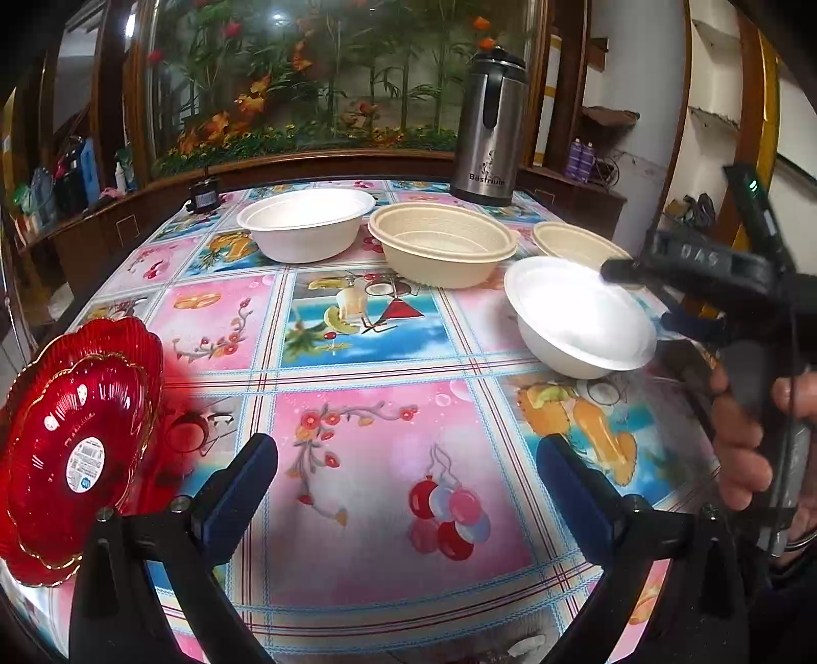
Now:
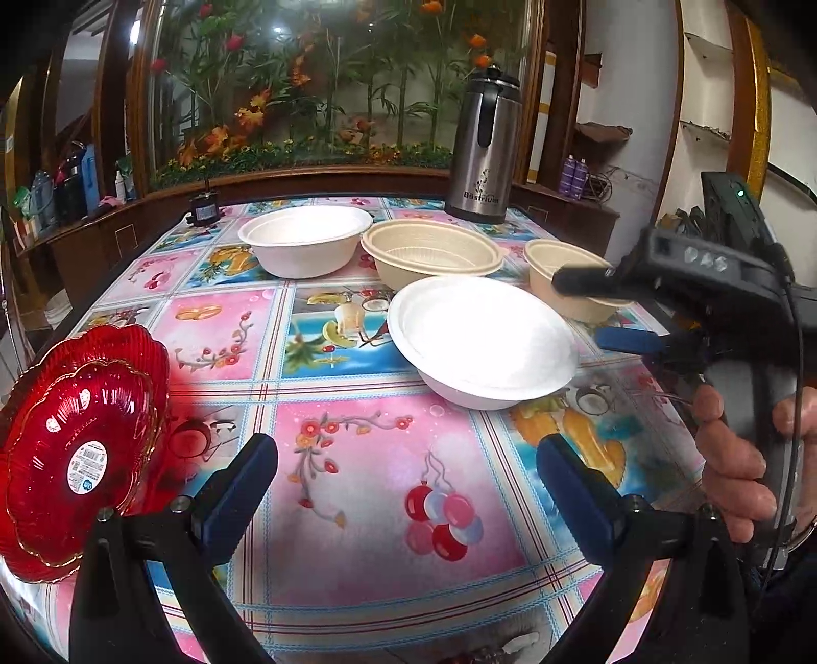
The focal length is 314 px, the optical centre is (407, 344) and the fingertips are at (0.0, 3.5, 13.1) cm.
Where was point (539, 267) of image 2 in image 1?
[548, 250]
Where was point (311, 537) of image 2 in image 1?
[312, 535]
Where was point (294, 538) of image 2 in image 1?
[294, 535]
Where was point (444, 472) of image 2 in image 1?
[450, 465]
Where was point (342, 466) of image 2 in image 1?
[343, 460]
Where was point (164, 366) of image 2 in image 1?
[159, 359]
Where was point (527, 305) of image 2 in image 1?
[539, 289]
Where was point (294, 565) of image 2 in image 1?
[294, 564]
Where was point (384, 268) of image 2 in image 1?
[390, 252]
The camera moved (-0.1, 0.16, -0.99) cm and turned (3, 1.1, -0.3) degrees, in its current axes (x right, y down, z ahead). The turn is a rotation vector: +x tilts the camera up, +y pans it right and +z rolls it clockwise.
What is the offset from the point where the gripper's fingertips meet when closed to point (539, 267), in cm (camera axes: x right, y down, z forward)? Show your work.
Same point in image 1: (548, 250)
Lens distortion: too large to triangulate
Depth ≈ 29.3 cm
Right of the camera ≈ 13.4 cm
Down from the camera ≈ -7.8 cm
Offset = (right, down, depth) - fingertips = (13.4, -7.8, 29.3) - (0.0, 3.5, 13.1) = (13.4, -11.3, 16.2) cm
Is that point where the fingertips would close? no
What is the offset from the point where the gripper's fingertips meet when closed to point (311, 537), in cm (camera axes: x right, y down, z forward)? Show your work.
Same point in image 1: (312, 535)
Lens distortion: large, but it mostly cancels out here
Corrected for the turn = (312, 535) rotated by (-3, -1.1, 0.3) degrees = (301, 559)
Shift in y = 559 - 537 = 22 px
Pixels from centre = 559 - 344 = 215 px
Depth = (focal length * move down - pixels from centre * move ahead) / shift = (314 * 0.16 - 215 * (-0.99)) / 22 = (50.24 - (-212.85)) / 22 = 263.09 / 22 = 12.0 cm
Right of the camera ≈ -4.4 cm
Down from the camera ≈ 8.9 cm
Offset = (right, down, depth) - fingertips = (-4.4, 8.9, 12.0) - (0.0, 3.5, 13.1) = (-4.4, 5.4, -1.1) cm
Is that point where the fingertips would close? no
